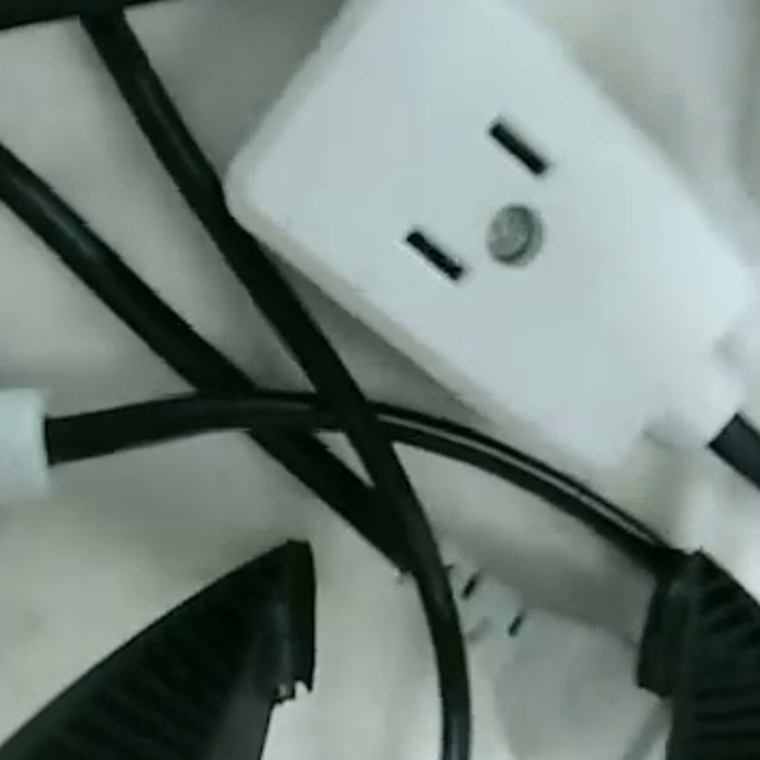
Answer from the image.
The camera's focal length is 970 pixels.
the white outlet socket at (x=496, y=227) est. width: 2.9 cm
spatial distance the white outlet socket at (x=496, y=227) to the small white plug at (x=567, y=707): 6.5 cm
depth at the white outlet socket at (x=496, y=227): 9.2 cm
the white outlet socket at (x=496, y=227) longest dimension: 5.3 cm
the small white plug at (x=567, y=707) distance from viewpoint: 12.4 cm
